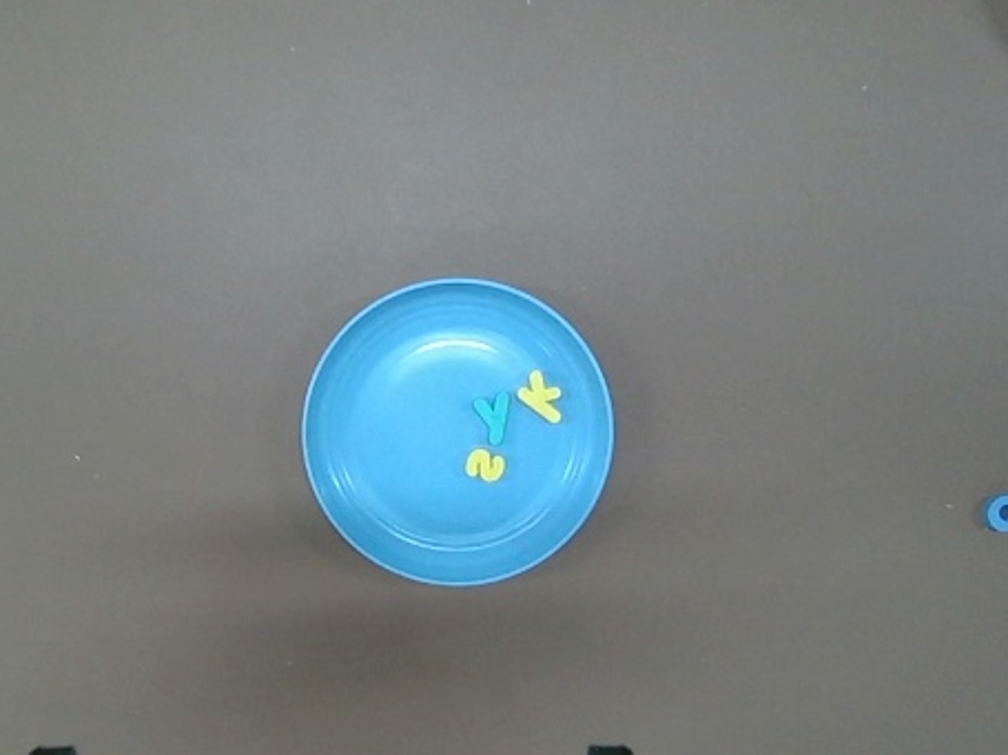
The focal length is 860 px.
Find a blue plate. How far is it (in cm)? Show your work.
Position in the image: (430, 377)
Endpoints: (348, 541), (566, 323)
Size in the image = √((566 − 348)² + (541 − 323)²) = 308 px
Real size ≈ 19.7 cm
Depth = focal length × real size / size in the image = 860 × 19.7 / 308 = 55.0 cm
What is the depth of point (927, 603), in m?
0.57
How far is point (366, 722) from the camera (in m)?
0.60
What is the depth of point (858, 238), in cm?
54.5
